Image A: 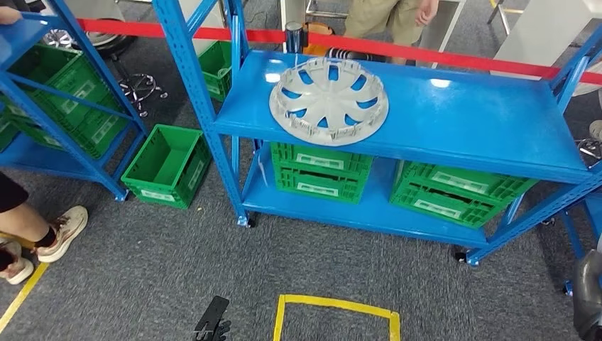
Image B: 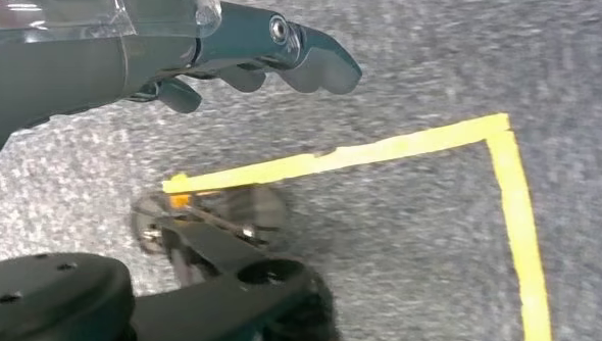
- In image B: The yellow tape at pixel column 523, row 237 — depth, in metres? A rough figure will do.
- 0.55 meters
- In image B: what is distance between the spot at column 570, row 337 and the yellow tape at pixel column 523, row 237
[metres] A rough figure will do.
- 0.14 meters
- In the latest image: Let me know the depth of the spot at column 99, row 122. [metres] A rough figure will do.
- 0.57 meters
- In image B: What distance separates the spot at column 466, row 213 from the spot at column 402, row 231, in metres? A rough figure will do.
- 0.08 meters
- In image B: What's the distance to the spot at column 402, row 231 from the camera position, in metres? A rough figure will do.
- 0.56 meters
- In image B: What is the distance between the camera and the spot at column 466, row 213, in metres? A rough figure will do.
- 0.56 meters
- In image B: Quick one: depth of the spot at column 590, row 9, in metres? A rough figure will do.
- 0.52 meters
